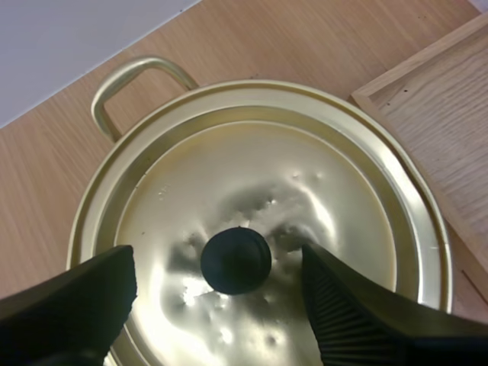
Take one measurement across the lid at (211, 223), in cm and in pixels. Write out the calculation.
Actual span ≈ 17.0 cm
Opposite edges: (75, 223), (442, 223)
Apparent span = 442 - 75 = 367 px
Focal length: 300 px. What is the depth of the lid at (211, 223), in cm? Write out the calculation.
Distance from the camera = focal length · actual span / apparent span = 300 · 17.0 / 367 = 13.9 cm
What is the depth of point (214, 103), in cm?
14.9
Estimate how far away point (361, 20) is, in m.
0.23
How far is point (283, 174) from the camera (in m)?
0.14
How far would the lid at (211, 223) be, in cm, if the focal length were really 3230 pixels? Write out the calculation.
Distance from the camera = focal length · actual span / apparent span = 3230 · 17.0 / 367 = 149.6 cm
